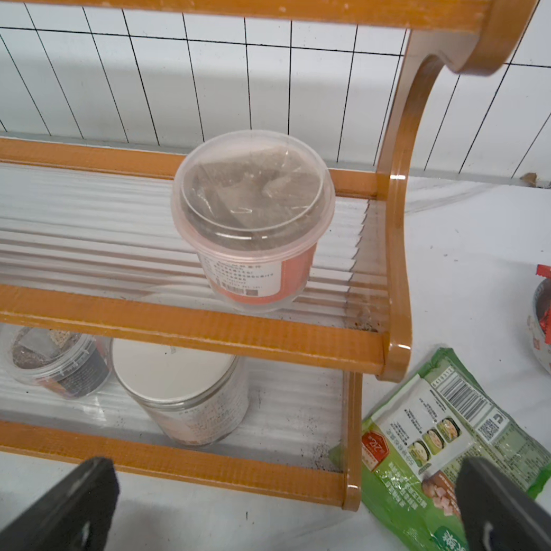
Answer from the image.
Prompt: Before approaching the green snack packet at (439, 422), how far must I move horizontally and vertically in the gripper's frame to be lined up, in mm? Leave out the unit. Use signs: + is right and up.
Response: (130, -159)

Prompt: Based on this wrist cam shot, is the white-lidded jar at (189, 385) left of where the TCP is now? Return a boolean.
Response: true

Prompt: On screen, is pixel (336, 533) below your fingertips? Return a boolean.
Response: true

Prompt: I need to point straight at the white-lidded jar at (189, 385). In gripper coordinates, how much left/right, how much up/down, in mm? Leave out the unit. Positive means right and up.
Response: (-62, -64)

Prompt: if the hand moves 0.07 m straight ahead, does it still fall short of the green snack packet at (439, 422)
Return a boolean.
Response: true

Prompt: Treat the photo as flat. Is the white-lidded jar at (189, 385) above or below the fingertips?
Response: above

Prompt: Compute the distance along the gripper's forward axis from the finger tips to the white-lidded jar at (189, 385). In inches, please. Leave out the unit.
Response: 4.0

